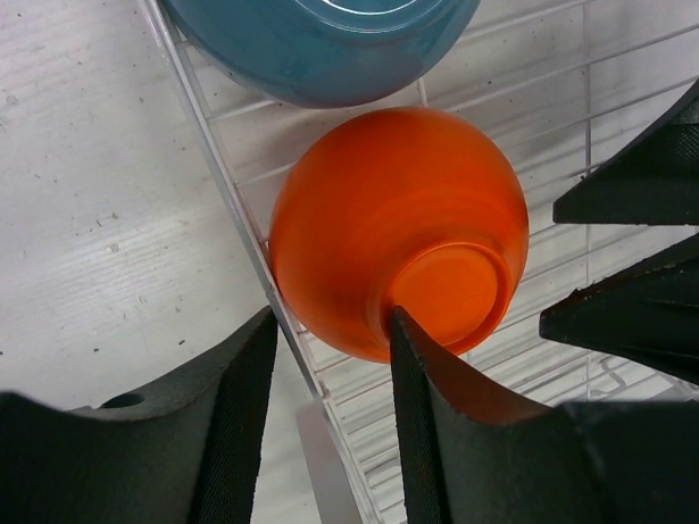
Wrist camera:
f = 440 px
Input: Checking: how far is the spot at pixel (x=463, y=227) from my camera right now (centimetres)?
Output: Approx. 14.6 cm.
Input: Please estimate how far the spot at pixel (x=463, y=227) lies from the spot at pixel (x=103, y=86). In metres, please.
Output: Approx. 0.160 m.
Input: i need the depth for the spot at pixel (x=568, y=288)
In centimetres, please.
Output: Approx. 32.2 cm.
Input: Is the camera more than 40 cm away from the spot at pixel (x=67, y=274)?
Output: No.
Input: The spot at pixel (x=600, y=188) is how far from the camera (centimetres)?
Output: Approx. 21.3 cm.
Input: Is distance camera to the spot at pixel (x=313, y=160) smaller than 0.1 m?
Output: No.
